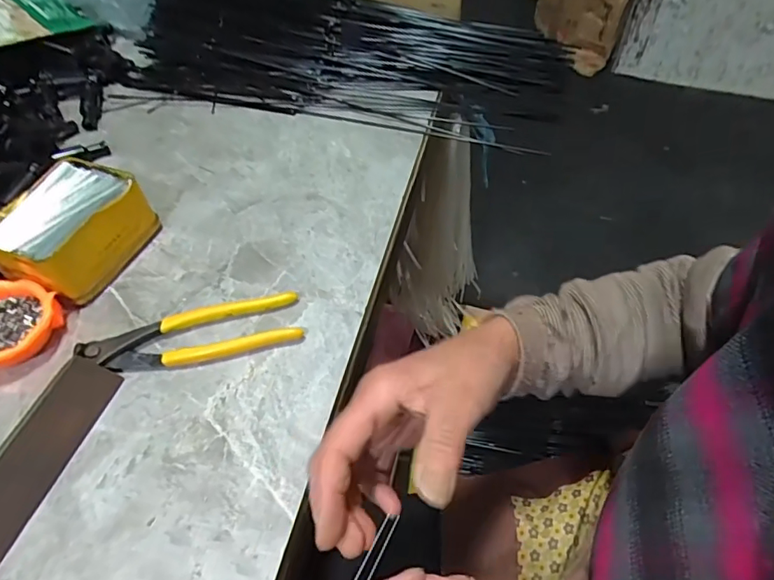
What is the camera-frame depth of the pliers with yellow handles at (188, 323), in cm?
40.3
